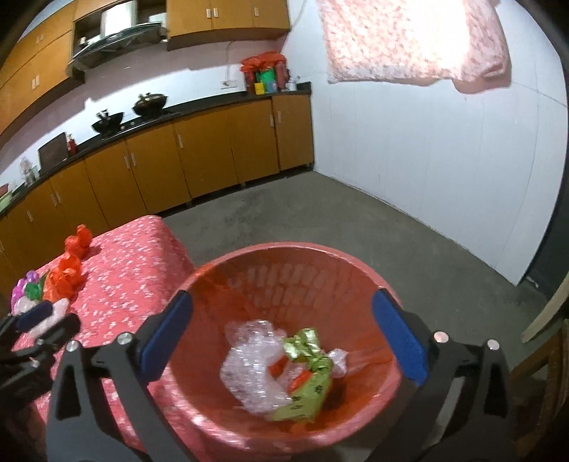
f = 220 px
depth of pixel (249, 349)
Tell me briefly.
It's 28.3 centimeters away.
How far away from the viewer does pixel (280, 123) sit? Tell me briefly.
Somewhere near 165.1 centimeters.
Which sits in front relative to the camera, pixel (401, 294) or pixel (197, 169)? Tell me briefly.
I'd say pixel (401, 294).
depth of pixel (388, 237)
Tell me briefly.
I'd say 109.4 centimeters.
